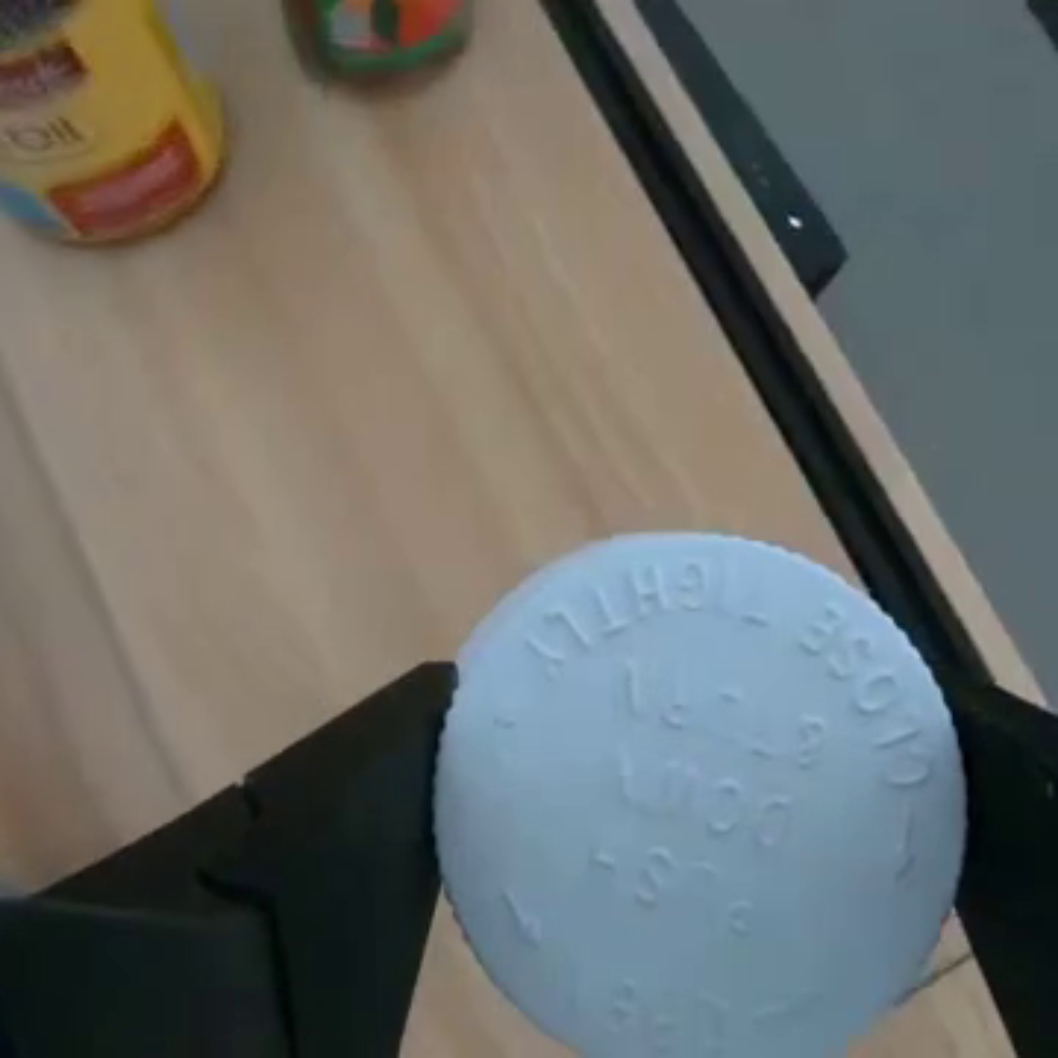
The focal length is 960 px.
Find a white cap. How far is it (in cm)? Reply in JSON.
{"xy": [700, 774], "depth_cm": 8.4}
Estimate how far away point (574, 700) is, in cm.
8.6
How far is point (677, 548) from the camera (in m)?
0.089
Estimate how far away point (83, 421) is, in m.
0.271
